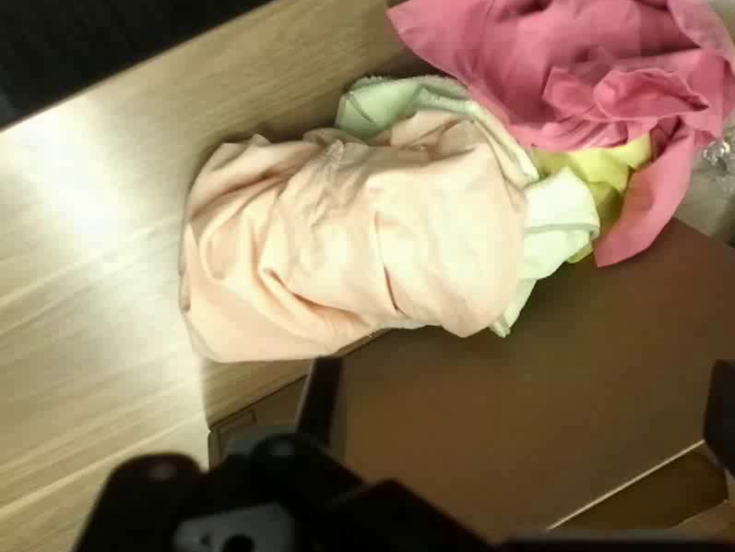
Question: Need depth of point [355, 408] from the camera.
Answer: 22.4 inches

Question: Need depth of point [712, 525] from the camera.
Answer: 28.4 inches

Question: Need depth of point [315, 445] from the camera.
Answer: 4.7 inches

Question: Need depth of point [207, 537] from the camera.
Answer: 4.3 inches

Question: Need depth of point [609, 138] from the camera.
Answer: 20.6 inches

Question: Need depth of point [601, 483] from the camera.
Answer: 16.3 inches

